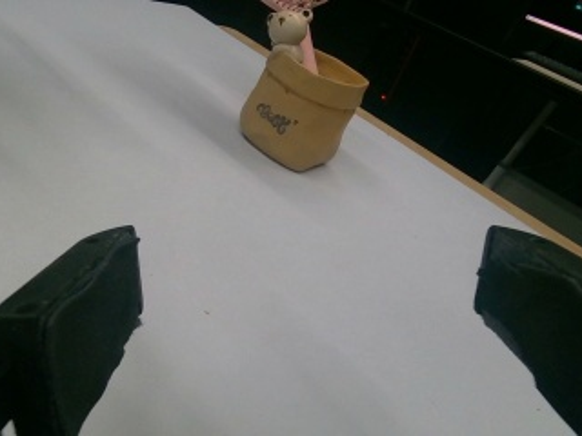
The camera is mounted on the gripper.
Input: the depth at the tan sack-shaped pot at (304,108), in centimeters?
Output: The depth is 28.6 cm.
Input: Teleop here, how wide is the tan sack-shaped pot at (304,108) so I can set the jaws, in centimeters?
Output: I'd estimate 7.8 cm.
